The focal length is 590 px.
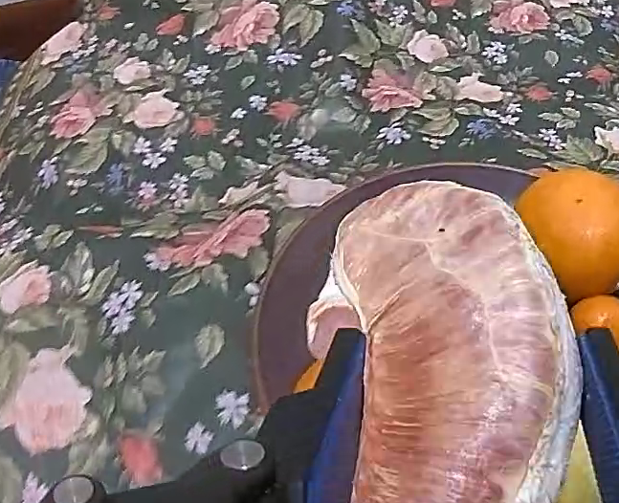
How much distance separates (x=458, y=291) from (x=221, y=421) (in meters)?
0.14

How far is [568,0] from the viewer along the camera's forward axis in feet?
1.67

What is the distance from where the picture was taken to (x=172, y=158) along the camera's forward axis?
0.40m

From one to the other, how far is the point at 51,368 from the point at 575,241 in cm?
23.2

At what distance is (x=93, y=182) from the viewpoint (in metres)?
0.39

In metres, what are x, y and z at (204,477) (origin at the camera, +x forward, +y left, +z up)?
(0.079, 0.017, -0.032)

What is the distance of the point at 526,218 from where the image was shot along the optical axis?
0.783 feet

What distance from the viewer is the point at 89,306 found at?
0.880ft

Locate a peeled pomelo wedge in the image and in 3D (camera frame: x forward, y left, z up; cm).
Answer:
(453, 421), at (9.9, -2.4, -3.0)

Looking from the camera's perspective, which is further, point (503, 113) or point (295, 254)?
point (503, 113)

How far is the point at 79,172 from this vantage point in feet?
1.30

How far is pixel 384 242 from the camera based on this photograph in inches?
4.99

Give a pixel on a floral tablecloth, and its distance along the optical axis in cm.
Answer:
(209, 115), 43.0 cm

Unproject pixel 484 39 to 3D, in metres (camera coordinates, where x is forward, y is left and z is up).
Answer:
(0.477, -0.149, 0.187)

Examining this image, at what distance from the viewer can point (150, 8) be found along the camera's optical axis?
524 mm

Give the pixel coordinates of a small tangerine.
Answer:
(606, 322)

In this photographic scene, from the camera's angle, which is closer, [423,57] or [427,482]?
[427,482]

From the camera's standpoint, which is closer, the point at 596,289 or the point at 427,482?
the point at 427,482

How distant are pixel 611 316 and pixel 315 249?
13.2 centimetres
